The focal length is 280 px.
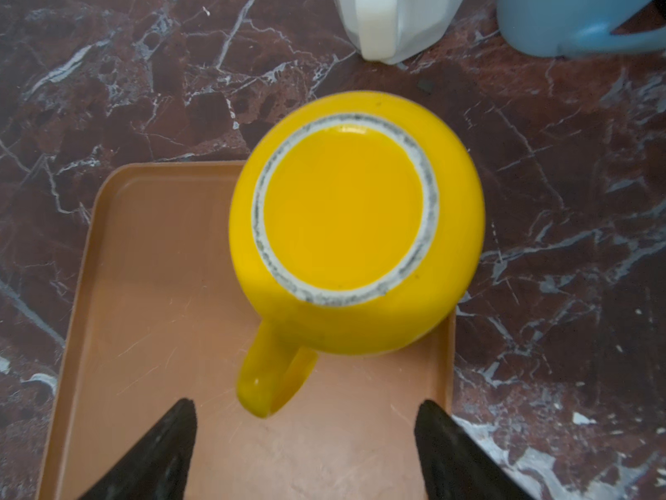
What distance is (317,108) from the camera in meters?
0.09

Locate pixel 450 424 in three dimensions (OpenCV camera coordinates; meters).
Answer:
(0.032, 0.045, 0.081)

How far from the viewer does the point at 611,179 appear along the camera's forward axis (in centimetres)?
16.2

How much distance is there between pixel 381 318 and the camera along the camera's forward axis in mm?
75

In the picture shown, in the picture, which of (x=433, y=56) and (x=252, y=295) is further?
(x=433, y=56)

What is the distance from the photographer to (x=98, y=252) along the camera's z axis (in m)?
0.21

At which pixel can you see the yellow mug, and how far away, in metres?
[344,216], 0.079 metres

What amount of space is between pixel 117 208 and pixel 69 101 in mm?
142

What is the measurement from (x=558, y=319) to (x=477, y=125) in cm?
10.8

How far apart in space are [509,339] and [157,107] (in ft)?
0.99

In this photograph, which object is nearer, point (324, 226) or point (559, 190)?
point (324, 226)

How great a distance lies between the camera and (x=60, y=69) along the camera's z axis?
0.27 meters

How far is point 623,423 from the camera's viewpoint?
0.481 ft

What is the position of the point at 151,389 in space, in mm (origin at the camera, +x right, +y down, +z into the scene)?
(-132, 94, 188)

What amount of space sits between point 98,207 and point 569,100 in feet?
1.08

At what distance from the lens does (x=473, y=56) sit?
0.18 metres

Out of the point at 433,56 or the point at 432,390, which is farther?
the point at 433,56

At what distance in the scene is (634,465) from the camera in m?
0.14
